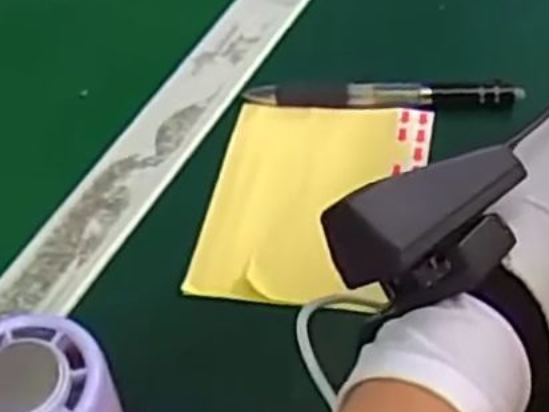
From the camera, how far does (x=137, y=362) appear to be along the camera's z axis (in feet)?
1.368

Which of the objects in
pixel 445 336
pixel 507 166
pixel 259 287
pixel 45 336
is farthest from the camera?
pixel 259 287

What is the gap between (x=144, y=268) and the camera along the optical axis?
0.422 m

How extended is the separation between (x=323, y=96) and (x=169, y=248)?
0.375ft

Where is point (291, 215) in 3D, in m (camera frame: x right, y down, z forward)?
(0.008, 0.004, 0.431)

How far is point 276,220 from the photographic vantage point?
16.95 inches

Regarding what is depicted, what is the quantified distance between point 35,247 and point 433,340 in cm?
23.1

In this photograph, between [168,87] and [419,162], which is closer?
[419,162]

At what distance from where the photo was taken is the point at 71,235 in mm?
443

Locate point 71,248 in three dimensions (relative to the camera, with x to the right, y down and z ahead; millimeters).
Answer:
(-94, 20, 438)

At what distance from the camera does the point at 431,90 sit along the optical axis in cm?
46.1

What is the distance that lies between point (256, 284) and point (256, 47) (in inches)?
6.38

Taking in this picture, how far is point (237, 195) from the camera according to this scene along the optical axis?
44.3 centimetres

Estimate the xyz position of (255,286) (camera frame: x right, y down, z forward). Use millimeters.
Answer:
(-8, 35, 406)

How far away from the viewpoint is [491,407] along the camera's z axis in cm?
26.6

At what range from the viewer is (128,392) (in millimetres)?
421

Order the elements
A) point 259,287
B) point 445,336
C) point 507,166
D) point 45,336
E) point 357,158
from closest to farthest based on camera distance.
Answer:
point 445,336, point 507,166, point 45,336, point 259,287, point 357,158

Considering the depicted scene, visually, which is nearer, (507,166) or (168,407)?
(507,166)

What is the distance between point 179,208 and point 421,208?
0.607 feet

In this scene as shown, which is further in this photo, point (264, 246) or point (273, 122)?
point (273, 122)

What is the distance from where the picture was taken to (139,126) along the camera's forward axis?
1.586 ft

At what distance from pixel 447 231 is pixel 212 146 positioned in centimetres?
21.1

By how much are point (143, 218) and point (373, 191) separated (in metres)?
0.183
